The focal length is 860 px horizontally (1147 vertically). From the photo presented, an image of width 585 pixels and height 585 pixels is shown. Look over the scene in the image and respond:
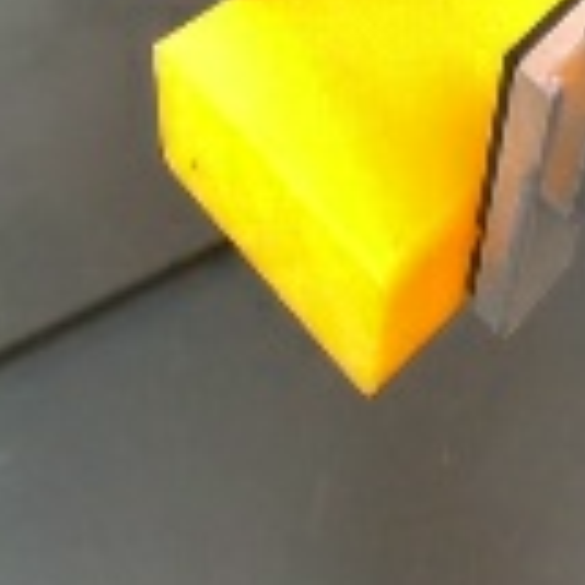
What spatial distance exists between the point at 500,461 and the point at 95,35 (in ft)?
0.61

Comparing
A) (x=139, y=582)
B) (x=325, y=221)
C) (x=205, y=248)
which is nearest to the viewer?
(x=325, y=221)

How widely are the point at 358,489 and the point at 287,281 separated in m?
0.17

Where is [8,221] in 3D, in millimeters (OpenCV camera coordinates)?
(-102, -19, 314)

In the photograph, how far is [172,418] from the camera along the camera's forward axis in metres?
0.31

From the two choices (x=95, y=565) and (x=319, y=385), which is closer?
(x=95, y=565)

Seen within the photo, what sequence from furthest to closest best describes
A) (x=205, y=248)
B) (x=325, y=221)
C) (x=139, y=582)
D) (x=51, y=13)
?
1. (x=205, y=248)
2. (x=51, y=13)
3. (x=139, y=582)
4. (x=325, y=221)

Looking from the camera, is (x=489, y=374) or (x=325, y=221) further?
(x=489, y=374)

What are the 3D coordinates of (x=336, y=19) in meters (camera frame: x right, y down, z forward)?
(0.008, -0.035, 0.147)

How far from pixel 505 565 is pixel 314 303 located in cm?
17.4

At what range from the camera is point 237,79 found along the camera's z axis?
13.8 centimetres

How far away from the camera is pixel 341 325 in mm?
127

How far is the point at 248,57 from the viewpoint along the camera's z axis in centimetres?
14.1

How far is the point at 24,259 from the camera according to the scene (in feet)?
1.04

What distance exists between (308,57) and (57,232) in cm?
19.9

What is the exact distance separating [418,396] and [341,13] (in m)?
0.18

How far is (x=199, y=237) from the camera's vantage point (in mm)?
337

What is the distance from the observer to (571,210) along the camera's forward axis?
117 millimetres

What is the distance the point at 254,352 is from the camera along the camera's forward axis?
32.2 cm

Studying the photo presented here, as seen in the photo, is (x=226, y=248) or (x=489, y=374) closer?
(x=489, y=374)

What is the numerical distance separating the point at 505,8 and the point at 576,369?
187 mm

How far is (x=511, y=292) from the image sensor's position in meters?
0.12

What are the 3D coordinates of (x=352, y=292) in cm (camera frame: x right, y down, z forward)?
(0.9, 0.0, 12.4)
